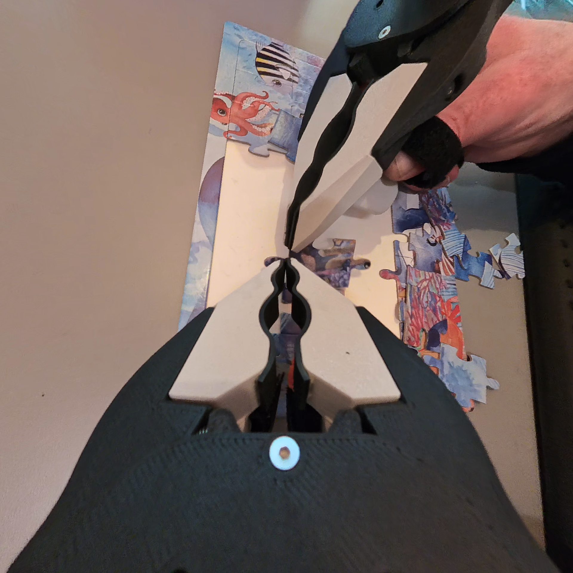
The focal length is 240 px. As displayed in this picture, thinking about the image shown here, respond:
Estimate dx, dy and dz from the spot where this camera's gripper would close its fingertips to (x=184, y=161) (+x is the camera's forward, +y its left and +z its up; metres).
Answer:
(0.011, 0.069, 0.069)

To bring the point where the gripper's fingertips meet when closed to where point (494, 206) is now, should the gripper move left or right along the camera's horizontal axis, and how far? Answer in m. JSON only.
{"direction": "right", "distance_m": 0.216}

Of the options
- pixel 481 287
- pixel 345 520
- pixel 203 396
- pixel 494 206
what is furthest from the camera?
pixel 494 206

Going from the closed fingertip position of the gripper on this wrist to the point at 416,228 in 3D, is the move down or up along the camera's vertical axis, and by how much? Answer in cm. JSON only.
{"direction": "up", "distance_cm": 3.6}

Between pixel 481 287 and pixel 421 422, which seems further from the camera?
pixel 481 287

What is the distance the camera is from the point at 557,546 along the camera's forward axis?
172 mm

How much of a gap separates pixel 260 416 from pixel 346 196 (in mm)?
131

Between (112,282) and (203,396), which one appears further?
(112,282)

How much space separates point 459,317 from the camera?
203 mm

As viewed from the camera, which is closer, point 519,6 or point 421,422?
point 421,422

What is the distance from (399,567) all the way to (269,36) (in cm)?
31.8

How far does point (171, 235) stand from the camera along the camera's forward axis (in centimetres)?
14.9

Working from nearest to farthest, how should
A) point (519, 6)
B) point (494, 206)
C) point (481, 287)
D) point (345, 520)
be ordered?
point (345, 520) < point (481, 287) < point (494, 206) < point (519, 6)

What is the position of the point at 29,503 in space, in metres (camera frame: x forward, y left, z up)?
(0.105, 0.112, -0.095)

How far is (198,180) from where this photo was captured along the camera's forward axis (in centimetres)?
16.3

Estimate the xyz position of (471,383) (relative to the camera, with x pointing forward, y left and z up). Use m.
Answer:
(0.188, -0.145, -0.076)

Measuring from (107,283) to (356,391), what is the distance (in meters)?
0.14

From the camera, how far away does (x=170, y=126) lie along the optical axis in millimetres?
165

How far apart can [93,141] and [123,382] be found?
0.14 m

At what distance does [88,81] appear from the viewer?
0.510 ft

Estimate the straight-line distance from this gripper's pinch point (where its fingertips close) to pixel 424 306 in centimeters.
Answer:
12.2

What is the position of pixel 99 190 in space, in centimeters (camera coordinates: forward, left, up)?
(14.3, 11.1, 5.7)

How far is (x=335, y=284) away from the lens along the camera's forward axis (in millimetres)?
175

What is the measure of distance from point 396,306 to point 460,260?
0.09 meters

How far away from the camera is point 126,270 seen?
137 millimetres

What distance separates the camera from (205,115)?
175 mm

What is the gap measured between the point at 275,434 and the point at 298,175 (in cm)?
13.4
